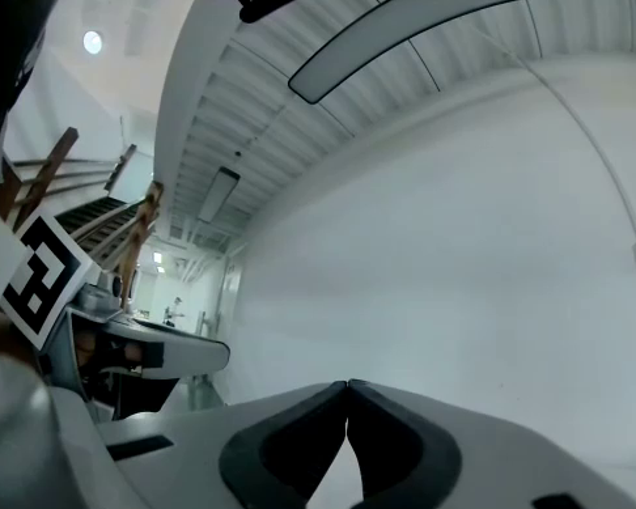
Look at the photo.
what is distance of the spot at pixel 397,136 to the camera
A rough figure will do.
roughly 112 centimetres
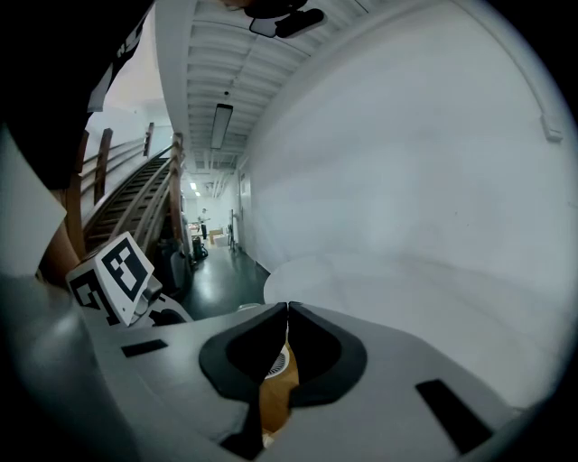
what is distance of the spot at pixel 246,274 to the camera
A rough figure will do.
roughly 206 centimetres
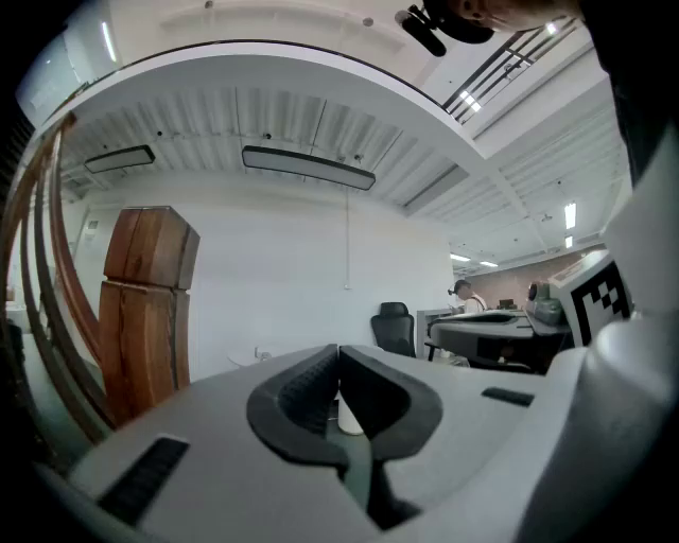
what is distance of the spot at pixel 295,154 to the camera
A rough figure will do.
roughly 112 centimetres
